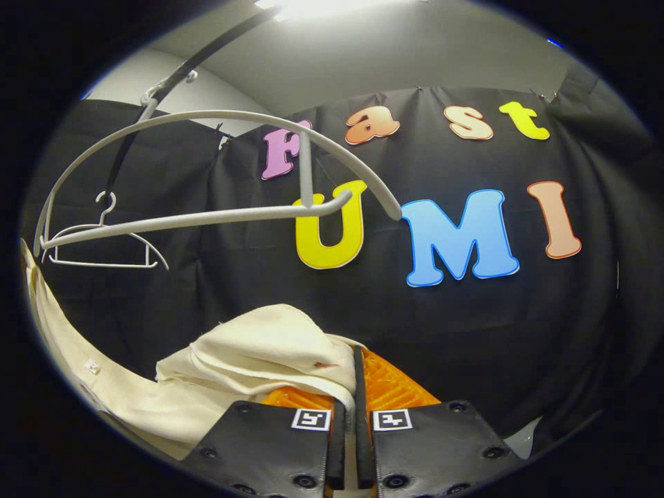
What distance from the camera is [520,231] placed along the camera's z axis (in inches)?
19.30

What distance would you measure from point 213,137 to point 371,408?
60.51 inches

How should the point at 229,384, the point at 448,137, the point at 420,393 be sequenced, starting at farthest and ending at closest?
1. the point at 448,137
2. the point at 229,384
3. the point at 420,393

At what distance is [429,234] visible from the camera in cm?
62.1

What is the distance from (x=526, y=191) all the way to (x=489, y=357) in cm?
61.2

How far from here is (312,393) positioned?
0.080 meters

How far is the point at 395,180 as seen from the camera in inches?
27.30

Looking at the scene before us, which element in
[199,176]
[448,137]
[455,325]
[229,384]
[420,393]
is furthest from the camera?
[199,176]

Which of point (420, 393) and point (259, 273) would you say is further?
point (259, 273)

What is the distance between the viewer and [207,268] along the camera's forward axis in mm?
891

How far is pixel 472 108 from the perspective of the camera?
0.598 m

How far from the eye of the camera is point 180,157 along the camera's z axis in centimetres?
89.6

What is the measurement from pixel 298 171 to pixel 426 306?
75.9cm

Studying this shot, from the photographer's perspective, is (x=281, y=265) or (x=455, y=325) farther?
(x=281, y=265)

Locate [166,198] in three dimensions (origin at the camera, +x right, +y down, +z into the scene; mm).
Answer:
(-805, -276, 824)

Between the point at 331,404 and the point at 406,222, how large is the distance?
652mm

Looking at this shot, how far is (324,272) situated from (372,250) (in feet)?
0.592

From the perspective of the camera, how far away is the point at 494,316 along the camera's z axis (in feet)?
1.619

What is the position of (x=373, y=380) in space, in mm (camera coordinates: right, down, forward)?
(19, 72, 89)

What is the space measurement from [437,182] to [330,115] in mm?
635

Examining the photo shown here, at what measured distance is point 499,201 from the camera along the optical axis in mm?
530

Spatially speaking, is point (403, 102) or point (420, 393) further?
point (403, 102)

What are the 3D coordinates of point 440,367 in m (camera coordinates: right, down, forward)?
(0.324, 0.414, 0.529)
